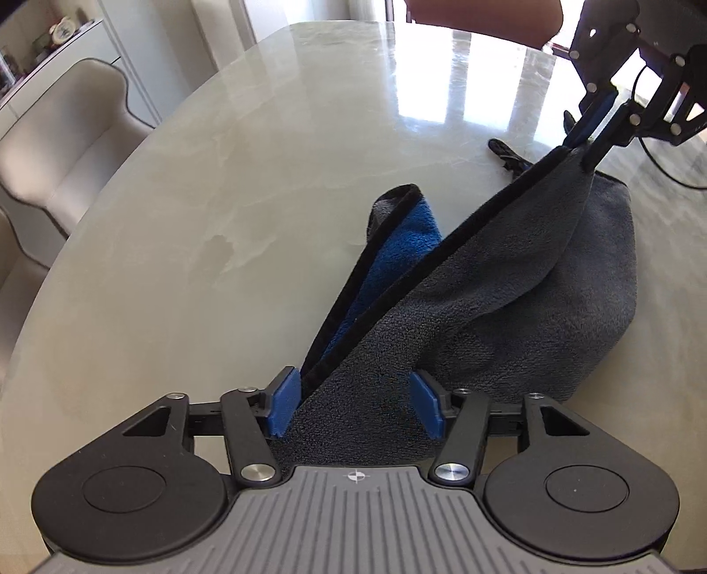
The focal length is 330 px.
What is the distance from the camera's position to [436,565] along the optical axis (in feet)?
0.12

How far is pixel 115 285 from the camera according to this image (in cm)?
23.9

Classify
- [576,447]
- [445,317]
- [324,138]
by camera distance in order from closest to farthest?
[576,447] < [445,317] < [324,138]

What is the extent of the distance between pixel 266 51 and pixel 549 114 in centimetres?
42.7

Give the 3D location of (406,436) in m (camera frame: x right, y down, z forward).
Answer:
(0.026, 0.070, 0.157)

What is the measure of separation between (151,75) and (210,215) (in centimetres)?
102.9

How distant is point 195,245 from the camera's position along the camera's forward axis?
24.6 cm

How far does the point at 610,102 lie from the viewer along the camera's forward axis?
118mm

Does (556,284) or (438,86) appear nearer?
(556,284)

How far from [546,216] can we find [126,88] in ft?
3.01

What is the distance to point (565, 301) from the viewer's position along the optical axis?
160 millimetres

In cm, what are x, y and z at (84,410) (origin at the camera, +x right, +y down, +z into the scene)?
(-21.0, 8.8, 18.6)

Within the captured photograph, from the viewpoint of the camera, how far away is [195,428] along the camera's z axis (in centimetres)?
9.2

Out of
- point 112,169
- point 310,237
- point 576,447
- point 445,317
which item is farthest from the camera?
point 112,169

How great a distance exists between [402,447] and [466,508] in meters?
0.12

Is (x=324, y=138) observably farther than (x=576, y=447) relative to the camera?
Yes

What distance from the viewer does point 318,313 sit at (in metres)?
0.21

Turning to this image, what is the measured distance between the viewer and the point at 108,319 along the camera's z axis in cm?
22.3

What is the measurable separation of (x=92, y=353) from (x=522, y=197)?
322mm

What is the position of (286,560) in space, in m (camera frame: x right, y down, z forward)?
(-0.010, 0.039, 0.038)

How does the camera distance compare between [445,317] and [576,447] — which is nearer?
[576,447]

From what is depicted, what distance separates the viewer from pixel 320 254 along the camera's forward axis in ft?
0.75

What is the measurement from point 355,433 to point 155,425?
0.10 metres
